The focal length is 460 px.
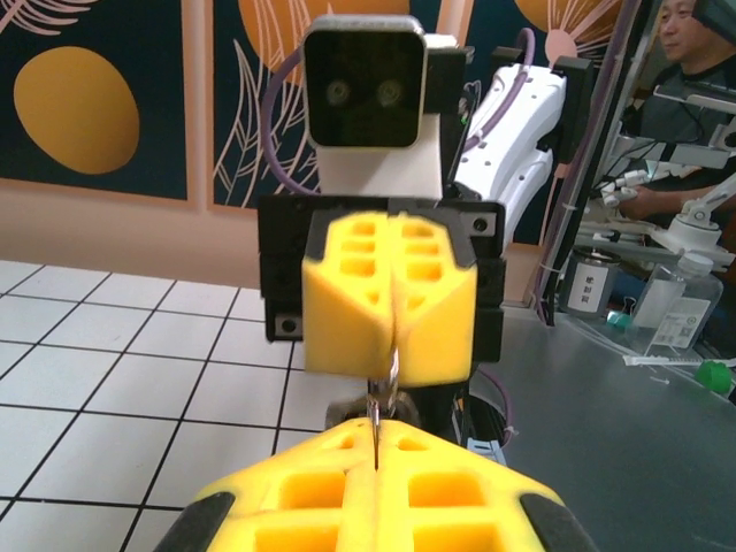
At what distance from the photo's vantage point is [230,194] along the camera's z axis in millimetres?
729

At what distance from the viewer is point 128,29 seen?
623 millimetres

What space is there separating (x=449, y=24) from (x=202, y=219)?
47.3 centimetres

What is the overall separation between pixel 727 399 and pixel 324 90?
0.748 metres

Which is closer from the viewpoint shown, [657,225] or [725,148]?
[725,148]

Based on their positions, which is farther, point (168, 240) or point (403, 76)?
point (168, 240)

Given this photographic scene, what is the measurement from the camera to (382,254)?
0.133m

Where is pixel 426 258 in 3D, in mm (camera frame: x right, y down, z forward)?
(18, -6, 134)

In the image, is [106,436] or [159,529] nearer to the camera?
[159,529]

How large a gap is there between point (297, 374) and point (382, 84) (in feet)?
1.476

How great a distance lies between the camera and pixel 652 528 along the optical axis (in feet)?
1.403

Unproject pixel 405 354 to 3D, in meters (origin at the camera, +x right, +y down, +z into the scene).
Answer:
(0.009, 0.018, 0.109)

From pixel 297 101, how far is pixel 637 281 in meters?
0.652

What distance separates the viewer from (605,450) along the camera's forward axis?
1.683 feet

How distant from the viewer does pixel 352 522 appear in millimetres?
58

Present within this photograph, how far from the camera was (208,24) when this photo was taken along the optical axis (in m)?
0.623

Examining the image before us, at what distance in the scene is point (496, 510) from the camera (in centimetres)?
6.1

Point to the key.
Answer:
[376, 428]
